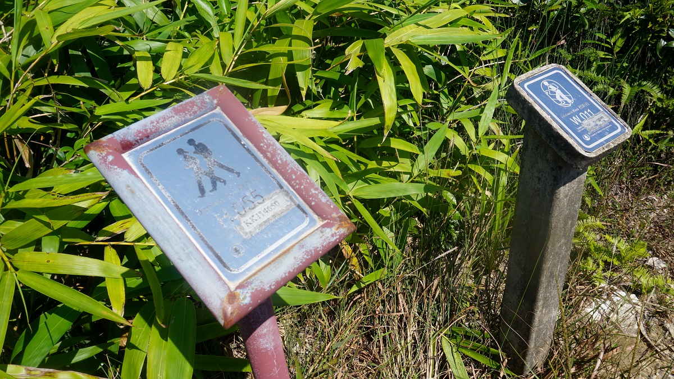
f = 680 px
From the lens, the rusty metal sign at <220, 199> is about 32.9 inches away.
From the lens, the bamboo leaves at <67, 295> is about 37.0 inches away.
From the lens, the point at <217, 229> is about 31.9 inches away.
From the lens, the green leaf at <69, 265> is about 37.0 inches away.
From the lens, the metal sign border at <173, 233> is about 31.1 inches away.
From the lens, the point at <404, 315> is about 54.0 inches away.
